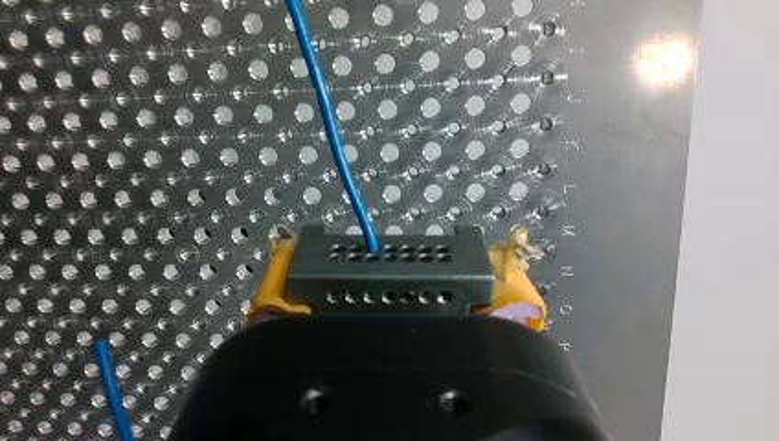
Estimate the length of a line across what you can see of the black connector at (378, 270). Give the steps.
Real size: about 4.6 cm
Edge pixels: (289, 269), (493, 272)
Apparent size = sqrt((493 - 289)^2 + (272 - 269)^2) = 204 px
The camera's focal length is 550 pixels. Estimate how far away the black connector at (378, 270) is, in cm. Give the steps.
Depth = focal length * real size / apparent size = 550 * 4.6 / 204 = 12.4 cm
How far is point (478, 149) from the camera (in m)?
0.26
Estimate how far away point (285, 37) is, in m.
0.25
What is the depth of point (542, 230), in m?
0.26
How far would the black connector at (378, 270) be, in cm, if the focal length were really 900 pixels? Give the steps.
Depth = focal length * real size / apparent size = 900 * 4.6 / 204 = 20.3 cm
